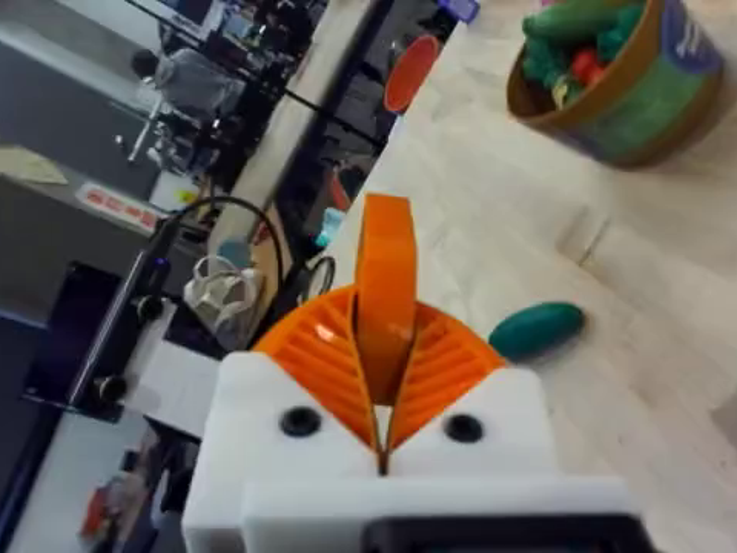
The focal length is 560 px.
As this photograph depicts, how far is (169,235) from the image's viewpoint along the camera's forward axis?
436 millimetres

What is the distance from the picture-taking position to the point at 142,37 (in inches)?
162.59

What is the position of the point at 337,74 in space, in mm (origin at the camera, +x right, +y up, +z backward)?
(-117, 750, -2071)

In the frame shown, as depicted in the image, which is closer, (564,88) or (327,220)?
(564,88)

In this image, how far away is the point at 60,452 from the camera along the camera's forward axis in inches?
87.89

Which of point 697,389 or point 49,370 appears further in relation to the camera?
point 49,370

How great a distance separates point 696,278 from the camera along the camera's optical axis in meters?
0.367

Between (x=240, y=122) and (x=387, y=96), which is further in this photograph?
(x=240, y=122)

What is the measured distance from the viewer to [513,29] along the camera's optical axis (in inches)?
29.26

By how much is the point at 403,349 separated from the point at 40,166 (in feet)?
11.686

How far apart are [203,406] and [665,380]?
1.024 ft

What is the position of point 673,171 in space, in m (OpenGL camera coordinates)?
(0.228, 0.079, -0.420)

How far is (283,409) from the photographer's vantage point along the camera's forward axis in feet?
0.468

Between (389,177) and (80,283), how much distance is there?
1331 mm

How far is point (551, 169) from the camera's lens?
1.791ft

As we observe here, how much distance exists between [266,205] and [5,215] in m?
1.734

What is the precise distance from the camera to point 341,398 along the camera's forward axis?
0.157m

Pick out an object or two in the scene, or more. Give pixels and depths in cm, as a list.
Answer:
- dark green vegetable [538, 326]: 43.6 cm
- bucket [619, 69]: 37.0 cm
